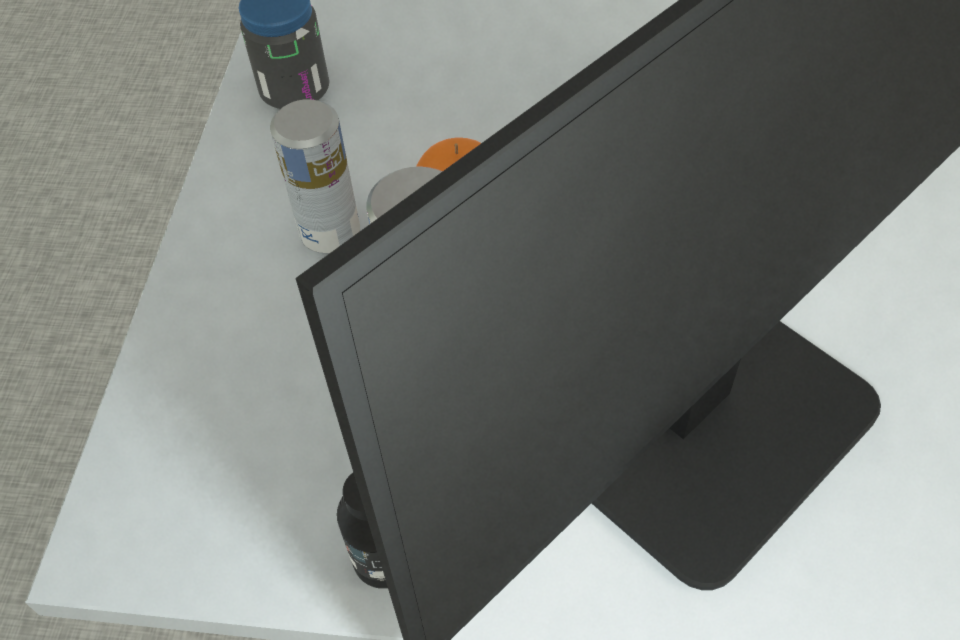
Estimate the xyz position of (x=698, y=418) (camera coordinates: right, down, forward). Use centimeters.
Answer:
(16.0, 7.2, 74.8)

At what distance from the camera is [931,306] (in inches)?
32.49

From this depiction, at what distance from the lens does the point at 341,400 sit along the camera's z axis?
336mm

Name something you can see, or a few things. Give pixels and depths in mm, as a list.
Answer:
- jar (284, 50): 918 mm

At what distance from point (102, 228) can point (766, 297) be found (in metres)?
1.717

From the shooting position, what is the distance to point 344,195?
83.2 centimetres

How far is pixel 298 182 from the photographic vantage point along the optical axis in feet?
2.636

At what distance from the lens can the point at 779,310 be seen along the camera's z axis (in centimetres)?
68.9

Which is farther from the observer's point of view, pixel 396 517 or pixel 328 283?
pixel 396 517

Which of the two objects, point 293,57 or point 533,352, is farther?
point 293,57

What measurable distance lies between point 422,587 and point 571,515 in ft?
0.474

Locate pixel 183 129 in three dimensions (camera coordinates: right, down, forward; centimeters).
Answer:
(-64.5, -41.5, 222.5)

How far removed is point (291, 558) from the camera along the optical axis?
2.363ft

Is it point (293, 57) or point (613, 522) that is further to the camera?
point (293, 57)

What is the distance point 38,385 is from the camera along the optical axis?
1856mm

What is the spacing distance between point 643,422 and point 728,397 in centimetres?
18.5

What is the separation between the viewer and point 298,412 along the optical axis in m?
0.789

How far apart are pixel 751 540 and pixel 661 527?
0.062 metres
